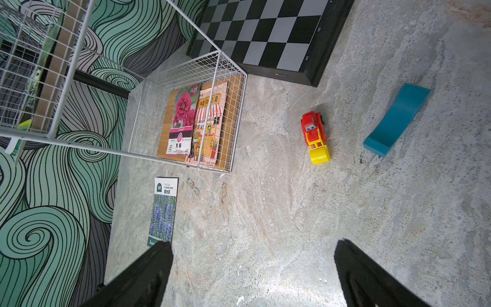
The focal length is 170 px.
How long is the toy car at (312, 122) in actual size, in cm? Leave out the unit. 7.0
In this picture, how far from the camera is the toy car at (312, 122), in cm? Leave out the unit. 24.5
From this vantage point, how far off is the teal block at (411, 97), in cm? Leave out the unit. 19.0
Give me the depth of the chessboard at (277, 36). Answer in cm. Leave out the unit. 29.2
